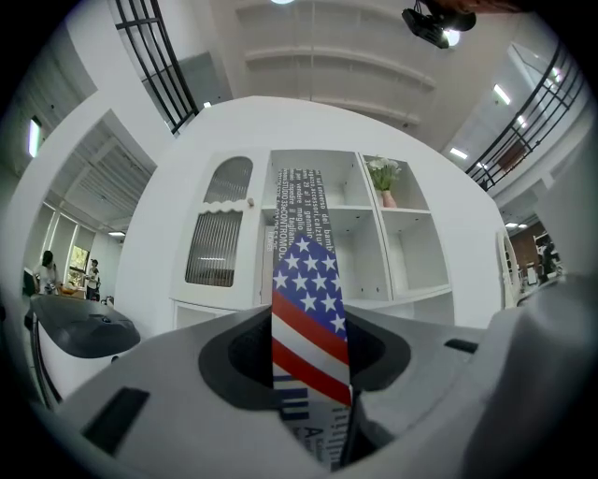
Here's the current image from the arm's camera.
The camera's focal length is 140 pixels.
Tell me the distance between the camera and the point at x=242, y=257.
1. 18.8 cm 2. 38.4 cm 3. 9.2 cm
2.

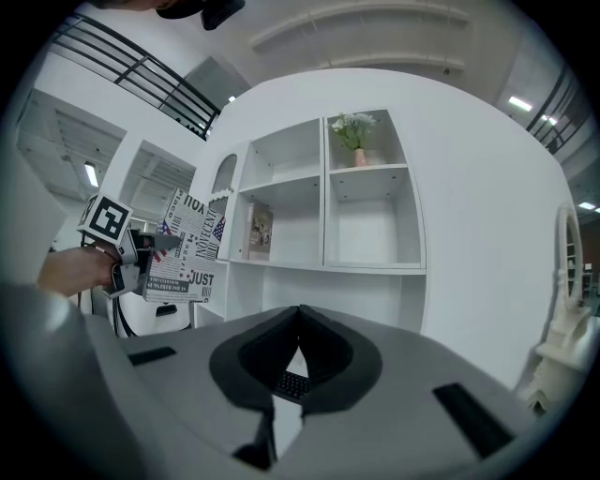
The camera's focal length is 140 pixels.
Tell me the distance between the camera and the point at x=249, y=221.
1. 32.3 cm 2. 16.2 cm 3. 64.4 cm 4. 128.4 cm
3.

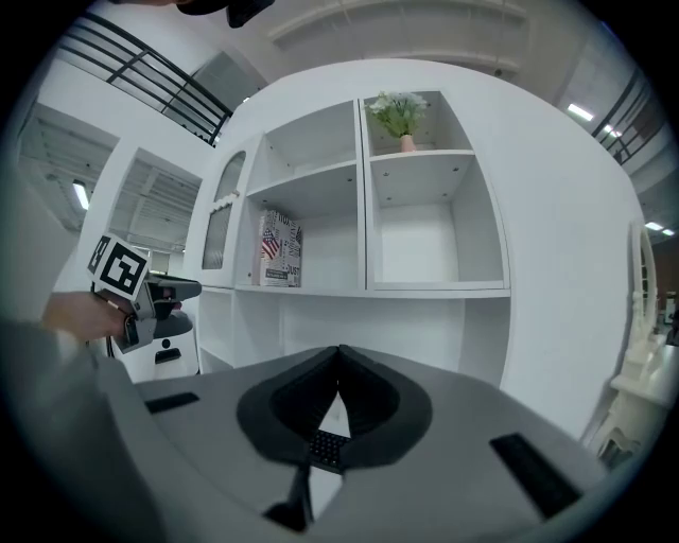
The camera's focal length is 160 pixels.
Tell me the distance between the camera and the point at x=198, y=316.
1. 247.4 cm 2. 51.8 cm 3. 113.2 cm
2.

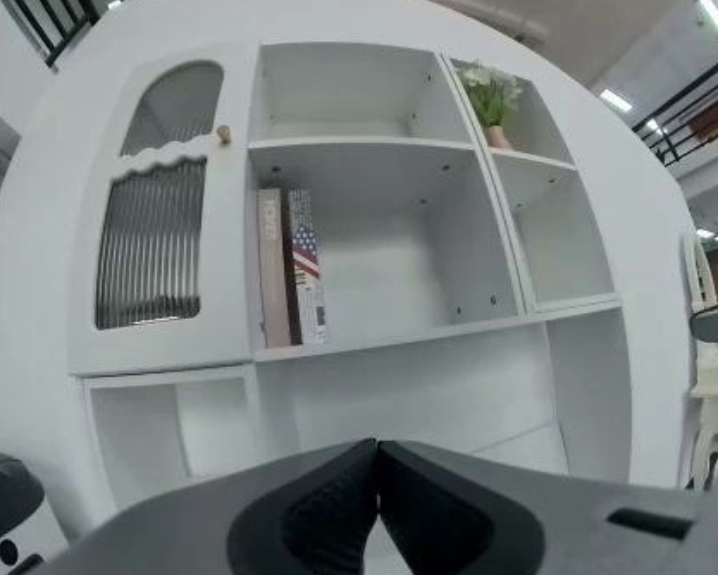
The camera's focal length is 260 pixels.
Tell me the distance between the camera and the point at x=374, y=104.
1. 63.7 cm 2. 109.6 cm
1.

